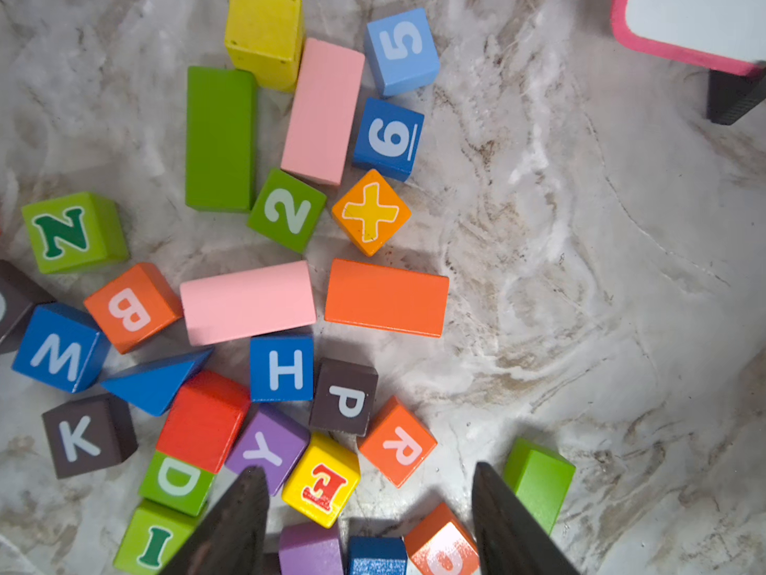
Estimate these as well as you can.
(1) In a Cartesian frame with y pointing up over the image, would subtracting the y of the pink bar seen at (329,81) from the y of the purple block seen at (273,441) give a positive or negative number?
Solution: Negative
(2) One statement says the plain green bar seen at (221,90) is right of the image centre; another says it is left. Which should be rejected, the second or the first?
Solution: The first
